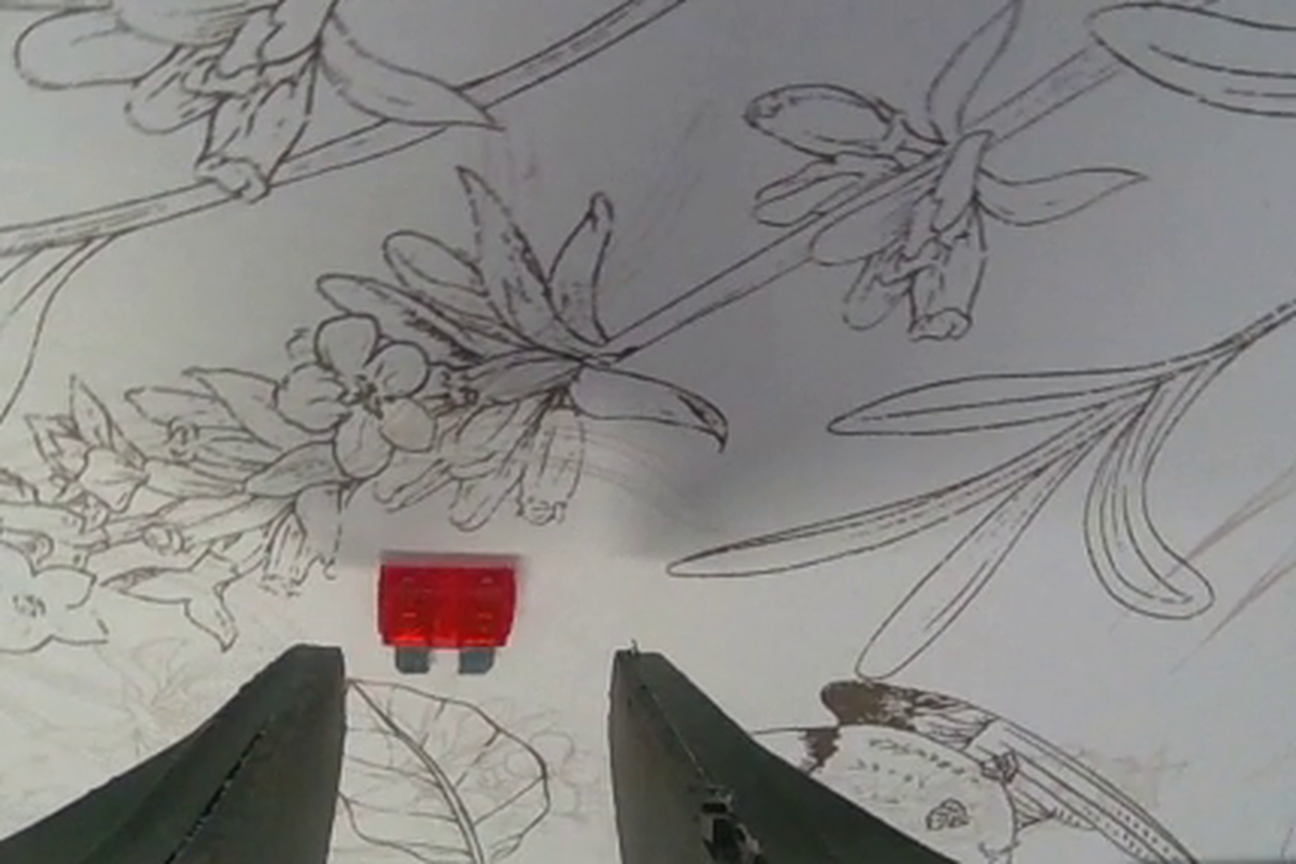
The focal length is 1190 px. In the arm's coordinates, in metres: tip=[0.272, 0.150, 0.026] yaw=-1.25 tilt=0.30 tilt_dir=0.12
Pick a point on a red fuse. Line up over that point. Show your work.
Red fuse: at (433, 602)
Where the gripper would land: (444, 599)
Error right in the image ≈ -0.001 m
Error up in the image ≈ -0.001 m
Image right, in the arm's axes = (cos(yaw), sin(yaw)) = (cos(-1.25), sin(-1.25)) = (0.315, -0.949)
Image up, in the arm's axes = (-sin(yaw), cos(yaw)) = (0.949, 0.315)
Move = error right · image right + error up · image up = -0.001 · (0.315, -0.949) + (-0.001) · (0.949, 0.315) = (-0.001, 0.001) m
Goal = tip + move = (0.272, 0.150) + (-0.001, 0.001) = (0.271, 0.151) m
Distance to move = √((-0.001)² + 0.001²) = 0.001 m
Lined up already (within 0.02 m)? 0.001 < 0.02, so yes
